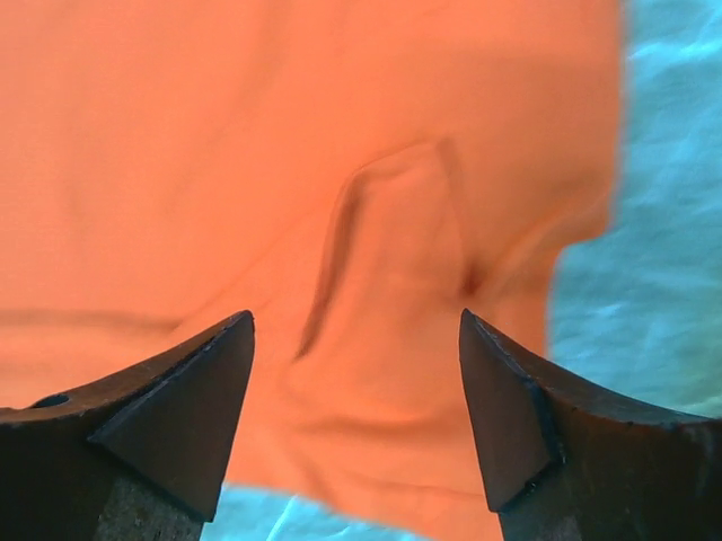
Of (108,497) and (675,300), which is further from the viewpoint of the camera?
(675,300)

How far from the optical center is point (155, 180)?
236mm

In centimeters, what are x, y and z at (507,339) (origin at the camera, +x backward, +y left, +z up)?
(-11.8, -3.6, -1.9)

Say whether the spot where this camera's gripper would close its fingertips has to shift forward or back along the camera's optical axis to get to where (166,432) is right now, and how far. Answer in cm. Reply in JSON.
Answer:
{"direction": "back", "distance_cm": 6.2}

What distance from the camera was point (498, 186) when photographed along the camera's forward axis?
222 millimetres

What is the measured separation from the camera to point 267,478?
269 mm

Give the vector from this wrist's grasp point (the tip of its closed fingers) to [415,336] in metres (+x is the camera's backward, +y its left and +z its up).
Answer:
(-0.093, -0.030, -0.019)

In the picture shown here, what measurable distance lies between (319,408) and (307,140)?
0.15m

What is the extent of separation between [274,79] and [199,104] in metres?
0.04

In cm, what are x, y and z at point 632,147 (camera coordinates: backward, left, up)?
(-21.2, -12.7, 5.9)

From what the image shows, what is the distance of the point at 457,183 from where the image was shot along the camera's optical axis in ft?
0.73

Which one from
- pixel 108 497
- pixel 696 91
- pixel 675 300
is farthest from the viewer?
pixel 675 300

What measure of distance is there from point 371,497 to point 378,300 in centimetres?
12.3

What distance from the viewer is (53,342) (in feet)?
0.86

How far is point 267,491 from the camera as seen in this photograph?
27.1 cm

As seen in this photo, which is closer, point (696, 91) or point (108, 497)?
point (108, 497)

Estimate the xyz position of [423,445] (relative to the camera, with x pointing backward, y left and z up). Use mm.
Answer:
(-255, -31, -102)

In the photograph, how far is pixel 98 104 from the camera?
0.23 meters

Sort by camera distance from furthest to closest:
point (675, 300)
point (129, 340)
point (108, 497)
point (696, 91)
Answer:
point (129, 340) → point (675, 300) → point (696, 91) → point (108, 497)

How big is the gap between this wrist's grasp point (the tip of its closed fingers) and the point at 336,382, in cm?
11.3

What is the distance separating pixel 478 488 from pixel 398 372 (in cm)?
8.6

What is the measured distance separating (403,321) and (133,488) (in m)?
0.18

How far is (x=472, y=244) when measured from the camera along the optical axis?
22.9cm

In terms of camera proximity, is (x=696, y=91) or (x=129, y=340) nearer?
(x=696, y=91)

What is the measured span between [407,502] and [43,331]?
24.0 cm

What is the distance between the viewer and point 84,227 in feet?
0.80

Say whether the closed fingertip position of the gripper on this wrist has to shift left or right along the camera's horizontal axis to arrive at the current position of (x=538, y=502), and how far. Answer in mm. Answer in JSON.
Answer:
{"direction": "right", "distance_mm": 35}
